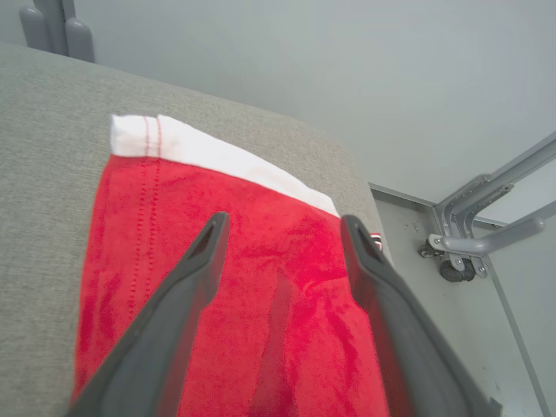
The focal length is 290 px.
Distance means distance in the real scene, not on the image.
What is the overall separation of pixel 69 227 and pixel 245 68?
18.50 inches

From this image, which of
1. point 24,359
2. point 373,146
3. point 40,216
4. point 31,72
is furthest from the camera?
point 373,146

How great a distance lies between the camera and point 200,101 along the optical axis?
28.4 centimetres

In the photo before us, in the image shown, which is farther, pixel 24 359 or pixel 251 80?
pixel 251 80

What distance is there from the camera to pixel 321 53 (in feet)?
1.707

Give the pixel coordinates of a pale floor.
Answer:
(463,324)

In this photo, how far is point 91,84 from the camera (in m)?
0.240

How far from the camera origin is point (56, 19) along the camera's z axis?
1.495 feet

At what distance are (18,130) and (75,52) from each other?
42.9cm

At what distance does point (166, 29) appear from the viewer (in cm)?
47.9

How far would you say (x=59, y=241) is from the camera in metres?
0.164

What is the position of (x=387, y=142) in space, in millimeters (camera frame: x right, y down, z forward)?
(271, -165, 688)

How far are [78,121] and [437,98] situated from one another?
639 millimetres

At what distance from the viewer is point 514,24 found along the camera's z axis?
1.493 feet

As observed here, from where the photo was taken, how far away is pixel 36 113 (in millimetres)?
203

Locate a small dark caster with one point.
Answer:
(449, 270)

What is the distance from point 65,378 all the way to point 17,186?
0.378 ft

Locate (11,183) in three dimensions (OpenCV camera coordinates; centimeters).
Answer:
(-16.0, -1.5, 16.9)

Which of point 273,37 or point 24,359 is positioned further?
point 273,37
